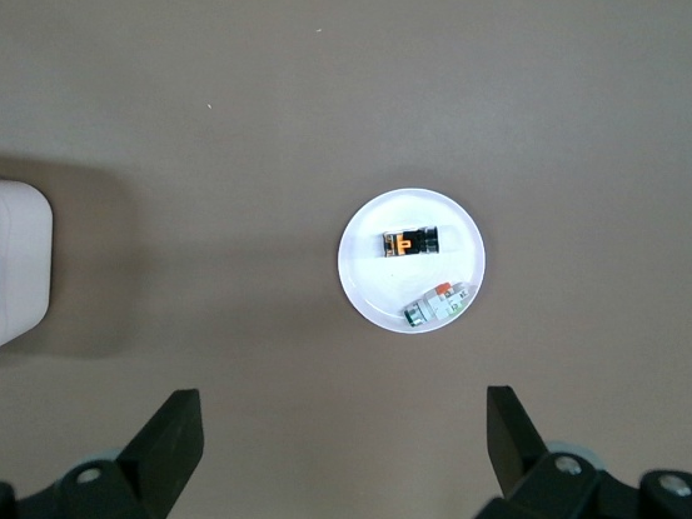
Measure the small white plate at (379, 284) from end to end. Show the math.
Physical size ≈ 18.5 cm
Opposite edges: (338, 261), (484, 261)
Size in the image = 484 - 338 = 146 px
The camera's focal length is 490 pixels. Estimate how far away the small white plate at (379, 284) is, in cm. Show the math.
Depth = focal length * physical size / size in the image = 490 * 18.5 / 146 = 62.1 cm
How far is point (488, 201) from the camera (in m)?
0.62
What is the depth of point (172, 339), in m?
0.64
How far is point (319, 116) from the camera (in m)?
0.61
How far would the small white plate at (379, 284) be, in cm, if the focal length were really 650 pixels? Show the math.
Depth = focal length * physical size / size in the image = 650 * 18.5 / 146 = 82.4 cm
